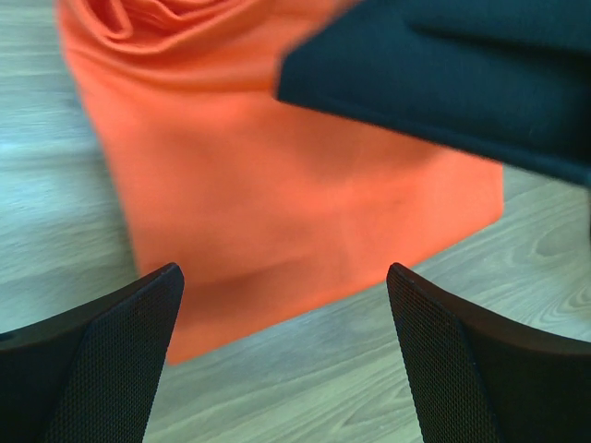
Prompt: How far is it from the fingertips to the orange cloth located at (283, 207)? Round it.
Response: It's 4 cm.

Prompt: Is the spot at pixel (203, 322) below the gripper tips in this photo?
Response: Yes.

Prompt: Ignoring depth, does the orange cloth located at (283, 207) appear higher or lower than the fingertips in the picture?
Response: The orange cloth located at (283, 207) is higher in the picture.

